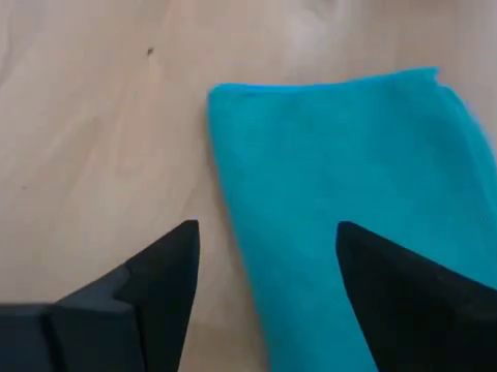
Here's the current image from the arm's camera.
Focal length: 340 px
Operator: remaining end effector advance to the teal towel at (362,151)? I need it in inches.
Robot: 3.1 inches
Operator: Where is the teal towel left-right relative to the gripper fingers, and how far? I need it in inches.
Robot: right 2.3 inches
